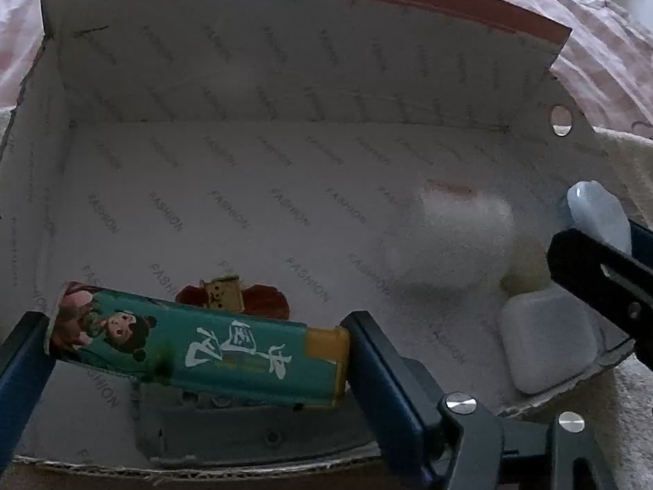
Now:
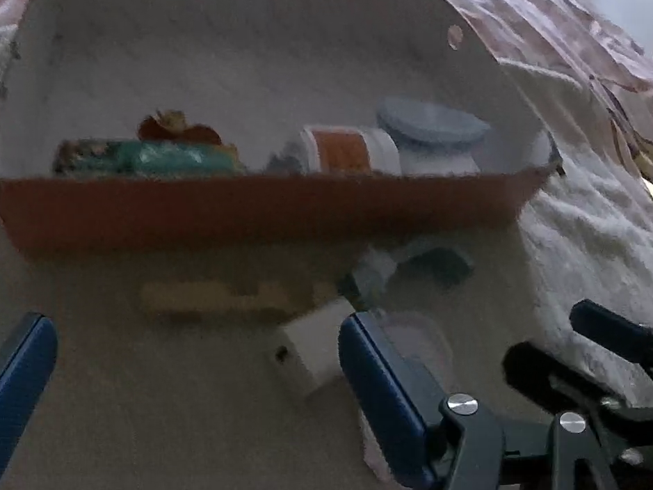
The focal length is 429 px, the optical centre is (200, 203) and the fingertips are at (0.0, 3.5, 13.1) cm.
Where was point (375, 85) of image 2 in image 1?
[472, 191]
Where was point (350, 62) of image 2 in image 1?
[440, 156]
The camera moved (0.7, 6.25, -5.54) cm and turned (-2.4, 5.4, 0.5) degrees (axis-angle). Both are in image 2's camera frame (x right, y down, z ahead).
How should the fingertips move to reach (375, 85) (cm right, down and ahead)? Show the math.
Same point in image 1: (472, 191)
Lens distortion: too large to triangulate
Estimated depth ≈ 26.3 cm
Right of the camera ≈ 11.8 cm
Down from the camera ≈ -7.9 cm
Offset = (right, down, depth) - fingertips = (11.8, -7.9, 26.3) - (0.0, 3.5, 13.1) = (11.8, -11.4, 13.2) cm
Would closing now pinch that exact spot? no
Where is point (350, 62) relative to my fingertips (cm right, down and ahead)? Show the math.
Same point in image 1: (440, 156)
Lens distortion: too large to triangulate
Estimated depth ≈ 27.6 cm
Right of the camera ≈ 10.5 cm
Down from the camera ≈ -9.9 cm
Offset = (right, down, depth) - fingertips = (10.5, -9.9, 27.6) - (0.0, 3.5, 13.1) = (10.5, -13.4, 14.5) cm
Would closing now pinch that exact spot? no
